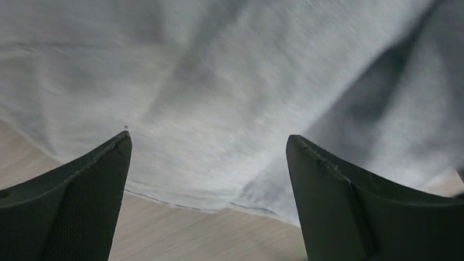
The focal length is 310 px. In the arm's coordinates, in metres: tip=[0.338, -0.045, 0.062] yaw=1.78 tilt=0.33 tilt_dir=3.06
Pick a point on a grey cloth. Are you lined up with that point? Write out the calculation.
Grey cloth: at (226, 52)
Spot straight below the gripper: (204, 88)
Gap right in the picture ≈ 0.013 m
Gap up in the picture ≈ 0.024 m
Picture right, in the arm's axes = (cos(yaw), sin(yaw)) = (cos(1.78), sin(1.78)) = (-0.208, 0.978)
Picture up, in the arm's axes = (-sin(yaw), cos(yaw)) = (-0.978, -0.208)
Move = gap right · picture right + gap up · picture up = 0.013 · (-0.208, 0.978) + 0.024 · (-0.978, -0.208) = (-0.026, 0.008) m
Target = tip + move = (0.338, -0.045) + (-0.026, 0.008) = (0.312, -0.037) m
Distance to move = √((-0.026)² + 0.008²) = 0.027 m
Lined up (within 0.02 m)? 0.027 ≥ 0.02, so no
